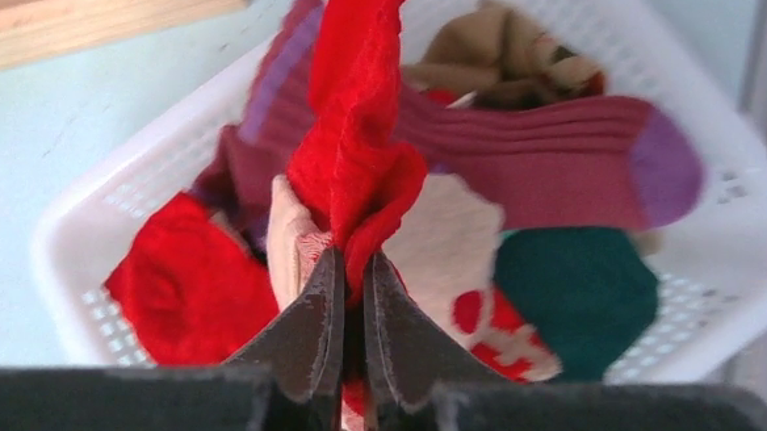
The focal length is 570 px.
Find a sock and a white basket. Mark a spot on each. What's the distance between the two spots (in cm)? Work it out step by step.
Sock: pixel (574, 280), depth ≈ 30.1 cm
White basket: pixel (737, 262), depth ≈ 29.8 cm
Offset across the image ≈ 8.7 cm
Depth offset = 30.1 - 29.8 = 0.3 cm
Distance = √(offset across the image² + depth offset²) = √(8.7² + 0.3²) = 8.7 cm
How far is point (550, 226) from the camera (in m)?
0.31
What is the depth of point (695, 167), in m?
0.30
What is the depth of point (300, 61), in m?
0.28
